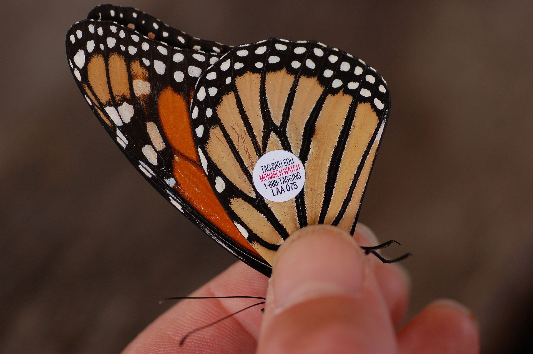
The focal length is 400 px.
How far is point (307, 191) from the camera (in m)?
0.070
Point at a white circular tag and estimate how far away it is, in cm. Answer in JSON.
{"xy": [279, 175], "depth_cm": 6.9}
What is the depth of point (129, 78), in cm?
6.9
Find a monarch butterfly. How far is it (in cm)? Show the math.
Position in the image: (234, 124)
Edges: (68, 53), (404, 255)
Span in pixels = sqrt((404 - 68)^2 + (255 - 53)^2) = 392 px
Actual span: about 6.7 cm
Distance from the camera = focal length * actual span / span in pixels = 400 * 6.7 / 392 = 6.8 cm
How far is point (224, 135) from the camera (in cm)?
6.9
